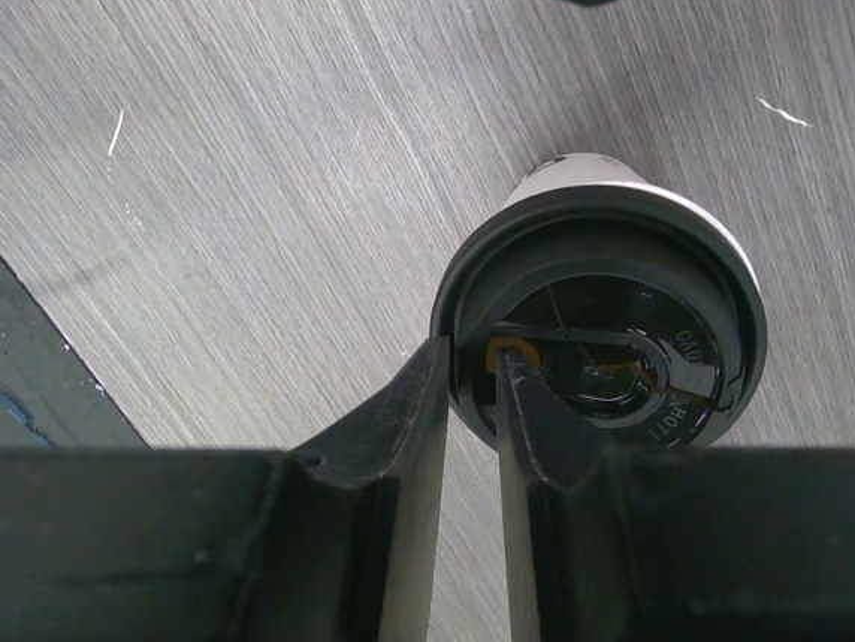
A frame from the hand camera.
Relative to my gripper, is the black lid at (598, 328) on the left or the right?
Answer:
Right.
